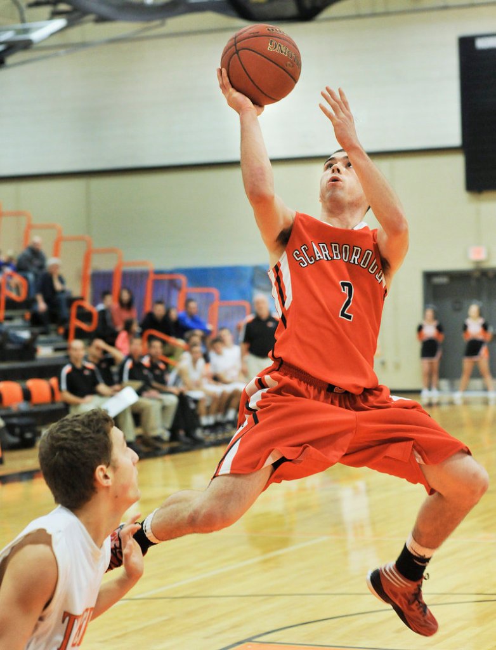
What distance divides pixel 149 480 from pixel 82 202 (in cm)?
1205

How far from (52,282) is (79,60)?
680 cm

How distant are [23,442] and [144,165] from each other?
9.62 metres

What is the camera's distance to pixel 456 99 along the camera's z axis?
1741 centimetres

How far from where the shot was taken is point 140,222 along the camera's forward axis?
1958 cm

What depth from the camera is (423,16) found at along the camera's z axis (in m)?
17.6

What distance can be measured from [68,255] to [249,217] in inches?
143

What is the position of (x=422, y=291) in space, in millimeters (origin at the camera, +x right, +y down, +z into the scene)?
(3318, -632, 18000)

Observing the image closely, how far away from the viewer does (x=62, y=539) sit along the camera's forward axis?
2.13 meters

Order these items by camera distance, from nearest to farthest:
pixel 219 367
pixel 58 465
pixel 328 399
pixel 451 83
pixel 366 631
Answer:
1. pixel 58 465
2. pixel 328 399
3. pixel 366 631
4. pixel 219 367
5. pixel 451 83

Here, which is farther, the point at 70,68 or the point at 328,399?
the point at 70,68

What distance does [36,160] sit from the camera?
1981 centimetres

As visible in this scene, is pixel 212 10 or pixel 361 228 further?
pixel 212 10

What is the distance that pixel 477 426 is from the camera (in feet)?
41.2

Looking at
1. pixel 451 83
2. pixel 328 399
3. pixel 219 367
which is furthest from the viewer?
pixel 451 83

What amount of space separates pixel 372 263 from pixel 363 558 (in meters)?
2.61

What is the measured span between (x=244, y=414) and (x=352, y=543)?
9.34 ft

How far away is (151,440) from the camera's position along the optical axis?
10.9 metres

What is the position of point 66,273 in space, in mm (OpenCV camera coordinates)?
(-3448, -984, 18047)

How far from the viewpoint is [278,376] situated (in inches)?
132

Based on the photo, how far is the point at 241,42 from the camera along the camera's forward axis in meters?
3.66

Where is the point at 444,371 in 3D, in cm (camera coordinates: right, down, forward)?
(377, 88, 1820)

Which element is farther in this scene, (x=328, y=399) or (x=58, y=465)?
(x=328, y=399)
